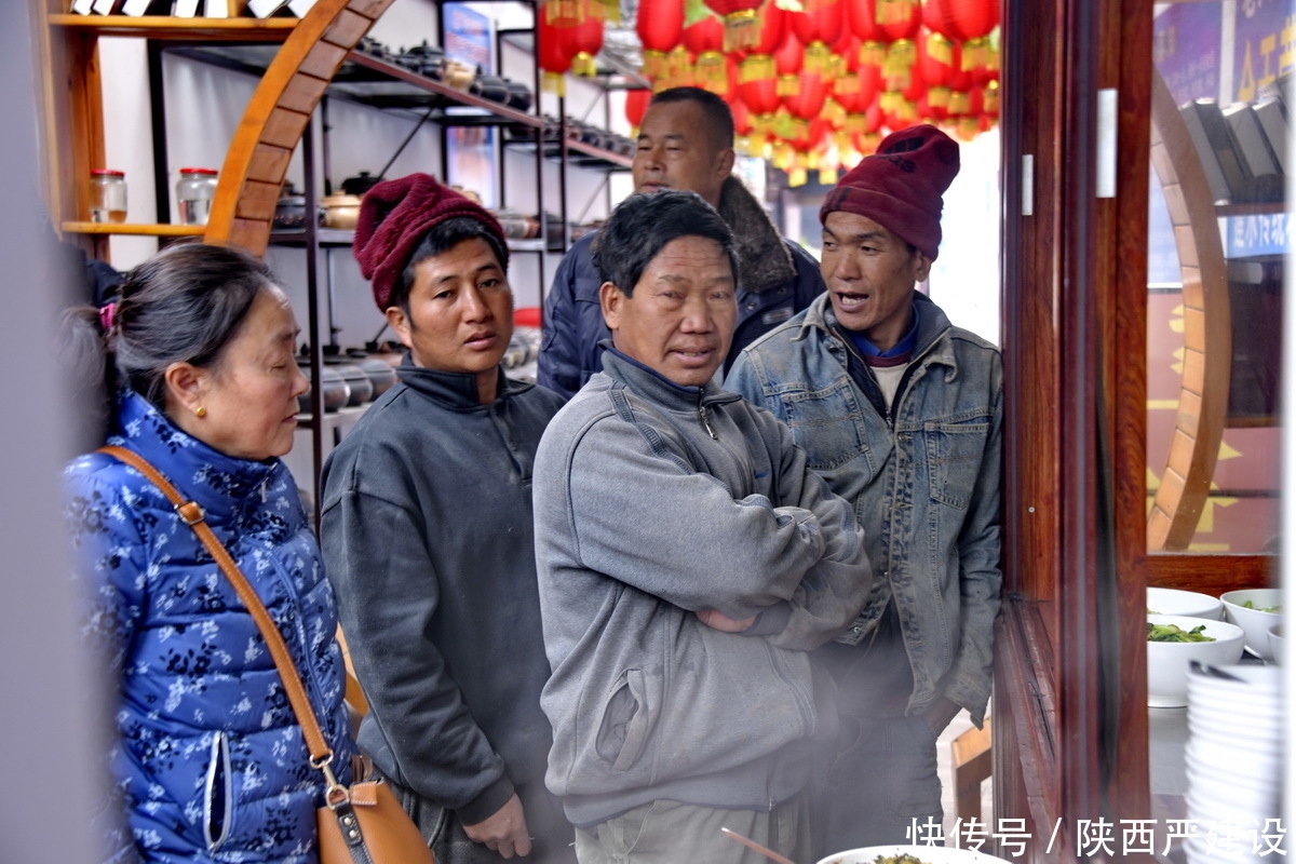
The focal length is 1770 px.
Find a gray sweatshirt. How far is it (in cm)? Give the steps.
Position in the image: (670, 559)
Opposite edges: (674, 385), (693, 800)
Size in pixels = √((693 - 674)² + (800 - 385)²) = 415 px
Actual size ≈ 59.2 cm
Depth = focal length × actual size / size in pixels = 1770 × 59.2 / 415 = 252.5 cm
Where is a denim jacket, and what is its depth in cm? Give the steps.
Position in the image: (903, 480)
Opposite edges: (825, 297), (981, 716)
Size in pixels = √((981 - 825)² + (716 - 297)²) = 447 px
Actual size ≈ 77.2 cm
Depth = focal length × actual size / size in pixels = 1770 × 77.2 / 447 = 305.7 cm
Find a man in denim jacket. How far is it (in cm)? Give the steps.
Position in the image: (896, 483)
Opposite edges: (887, 142), (902, 841)
Size in pixels = √((902 - 887)² + (841 - 142)²) = 699 px
Actual size ≈ 121.0 cm
Depth = focal length × actual size / size in pixels = 1770 × 121.0 / 699 = 306.4 cm
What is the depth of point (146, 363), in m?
2.417
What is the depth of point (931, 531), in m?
3.033
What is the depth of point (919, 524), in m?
3.032
